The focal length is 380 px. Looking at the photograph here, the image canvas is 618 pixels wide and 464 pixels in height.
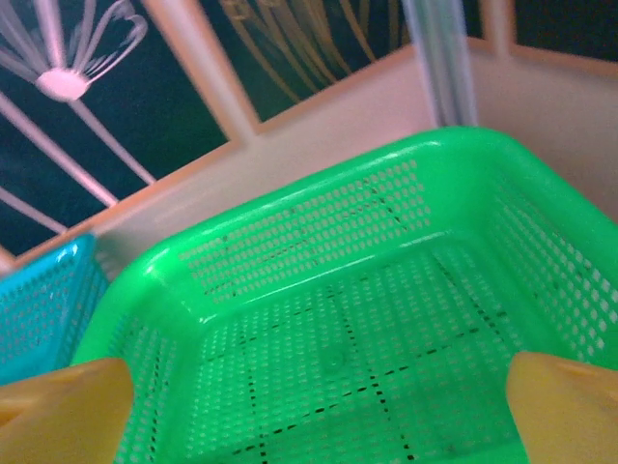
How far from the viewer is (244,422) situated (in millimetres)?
308

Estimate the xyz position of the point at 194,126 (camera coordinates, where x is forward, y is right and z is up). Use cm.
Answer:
(44.4, -13.3, 12.8)

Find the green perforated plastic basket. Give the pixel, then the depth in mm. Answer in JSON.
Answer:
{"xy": [338, 320], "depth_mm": 344}

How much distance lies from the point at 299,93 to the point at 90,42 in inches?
8.74

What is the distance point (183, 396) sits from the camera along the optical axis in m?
0.350

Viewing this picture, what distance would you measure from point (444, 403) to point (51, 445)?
0.249m

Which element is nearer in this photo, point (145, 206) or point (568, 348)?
point (568, 348)

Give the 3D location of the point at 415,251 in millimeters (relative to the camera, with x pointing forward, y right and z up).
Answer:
(364, 102, -15)

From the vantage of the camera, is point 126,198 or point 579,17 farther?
point 126,198

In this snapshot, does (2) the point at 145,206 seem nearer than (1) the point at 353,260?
No

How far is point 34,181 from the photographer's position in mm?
429

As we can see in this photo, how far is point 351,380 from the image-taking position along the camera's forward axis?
298mm

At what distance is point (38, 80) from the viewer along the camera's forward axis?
1.241 ft

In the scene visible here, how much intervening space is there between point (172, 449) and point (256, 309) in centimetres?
14.2

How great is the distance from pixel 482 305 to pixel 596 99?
19.2cm

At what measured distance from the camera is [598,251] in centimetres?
20.0

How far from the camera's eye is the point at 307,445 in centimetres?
27.7

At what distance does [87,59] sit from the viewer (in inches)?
14.95
